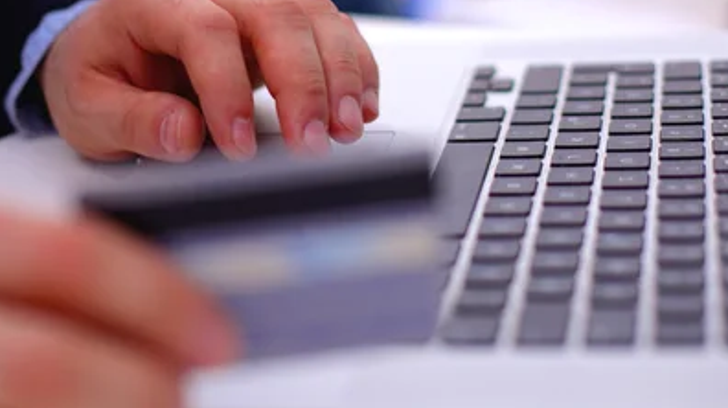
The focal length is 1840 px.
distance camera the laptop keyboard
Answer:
62.1 cm
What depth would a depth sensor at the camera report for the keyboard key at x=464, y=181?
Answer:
66.5 cm
